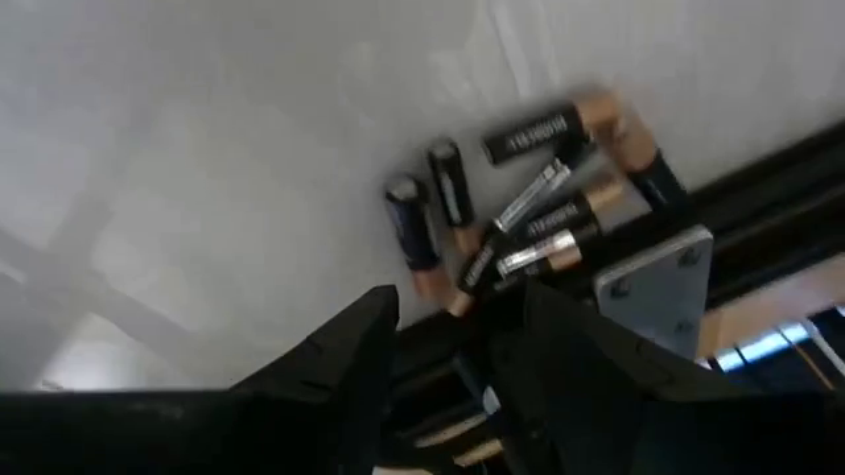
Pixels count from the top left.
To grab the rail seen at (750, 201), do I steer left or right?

right

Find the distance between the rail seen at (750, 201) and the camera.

17.9 cm.

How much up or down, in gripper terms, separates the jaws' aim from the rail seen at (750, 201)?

About 0.7 cm up.

